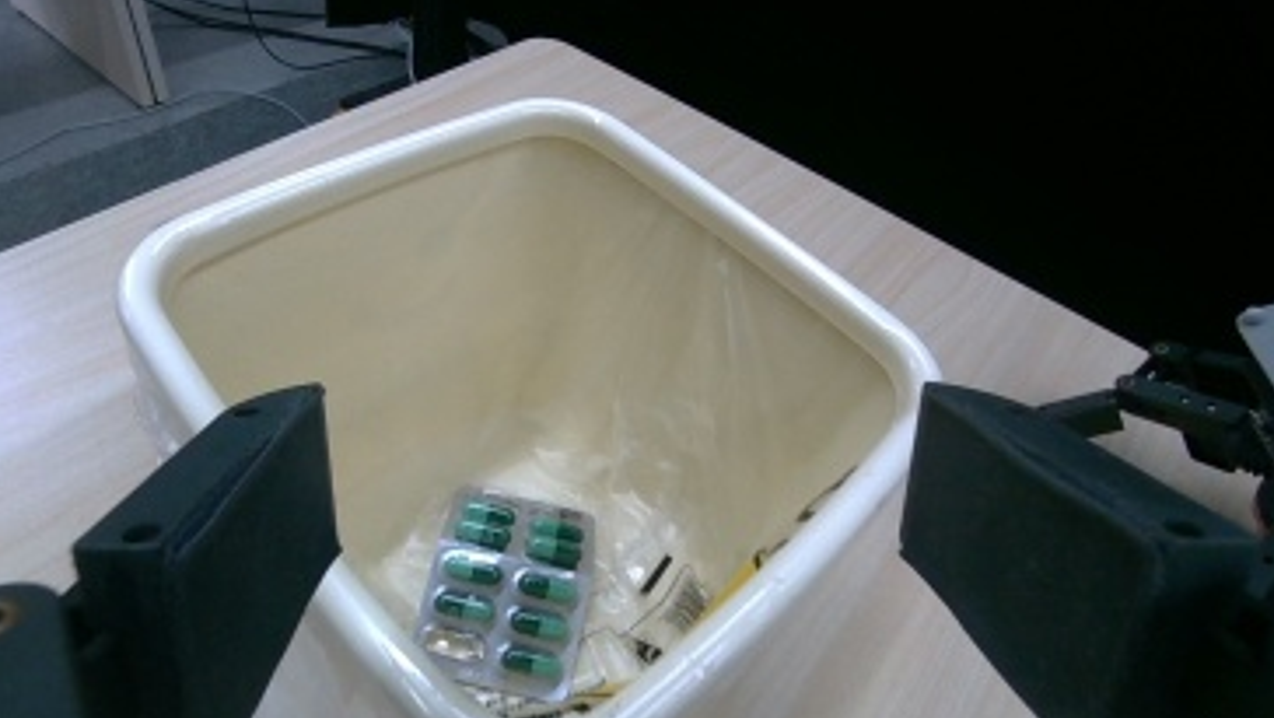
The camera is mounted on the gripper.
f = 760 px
How much jaw opening does the blister pack at (505, 607) require?
around 57mm

Depth of the bin at (348, 173) from the viewer?
around 207mm

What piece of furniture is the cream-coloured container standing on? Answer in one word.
Table

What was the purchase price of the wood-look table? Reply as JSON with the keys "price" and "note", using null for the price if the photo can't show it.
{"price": null, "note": "The photo can't show what the table cost."}

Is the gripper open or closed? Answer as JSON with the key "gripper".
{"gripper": "open"}

